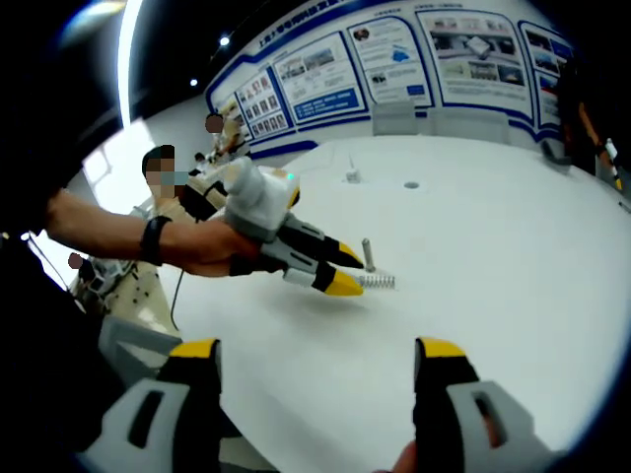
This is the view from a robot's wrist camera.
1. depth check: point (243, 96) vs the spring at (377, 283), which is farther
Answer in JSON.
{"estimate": "point (243, 96)"}
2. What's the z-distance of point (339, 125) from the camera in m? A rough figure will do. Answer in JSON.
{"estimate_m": 2.3}
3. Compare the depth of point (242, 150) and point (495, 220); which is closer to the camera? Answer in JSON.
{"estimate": "point (495, 220)"}
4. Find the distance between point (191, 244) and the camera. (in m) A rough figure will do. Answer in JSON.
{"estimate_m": 0.2}
